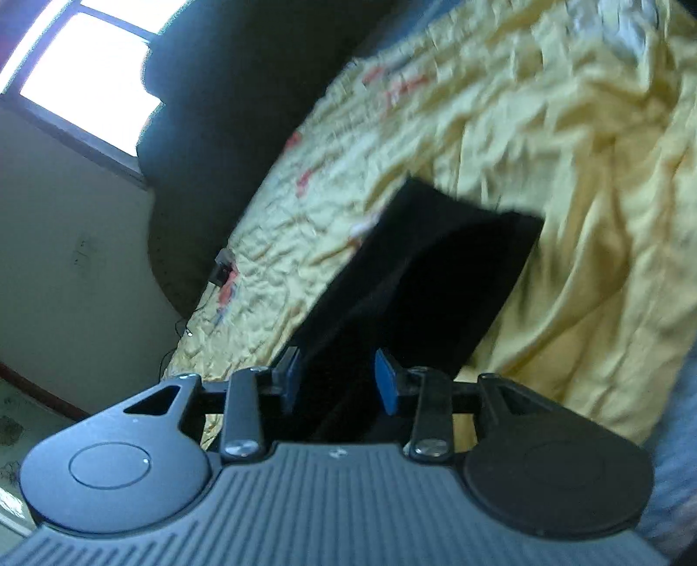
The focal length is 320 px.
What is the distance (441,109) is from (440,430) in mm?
280

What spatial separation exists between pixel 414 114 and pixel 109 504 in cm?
35.4

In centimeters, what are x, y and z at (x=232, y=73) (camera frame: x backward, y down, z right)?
(-107.2, -80.7, -42.1)

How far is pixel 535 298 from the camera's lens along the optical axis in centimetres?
12.2

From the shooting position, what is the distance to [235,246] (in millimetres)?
769

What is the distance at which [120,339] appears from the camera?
1159mm

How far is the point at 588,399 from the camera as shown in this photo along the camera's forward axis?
0.293 ft

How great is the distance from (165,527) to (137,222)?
1.348 meters

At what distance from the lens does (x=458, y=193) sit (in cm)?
19.9

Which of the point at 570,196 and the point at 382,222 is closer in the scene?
the point at 570,196

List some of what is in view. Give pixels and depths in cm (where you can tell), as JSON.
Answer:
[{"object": "bedspread", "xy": [587, 217], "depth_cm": 11.2}, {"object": "pants", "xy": [435, 270]}]

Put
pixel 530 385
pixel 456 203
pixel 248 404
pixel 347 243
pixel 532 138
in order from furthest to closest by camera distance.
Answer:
pixel 347 243 → pixel 456 203 → pixel 532 138 → pixel 530 385 → pixel 248 404

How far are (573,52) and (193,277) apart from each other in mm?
1301

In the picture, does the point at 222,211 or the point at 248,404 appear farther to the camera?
the point at 222,211

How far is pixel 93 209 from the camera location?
1025mm

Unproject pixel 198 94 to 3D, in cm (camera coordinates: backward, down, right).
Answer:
(-104.9, -70.6, -54.4)

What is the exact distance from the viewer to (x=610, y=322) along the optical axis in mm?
94

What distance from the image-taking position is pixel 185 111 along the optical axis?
1.048 metres
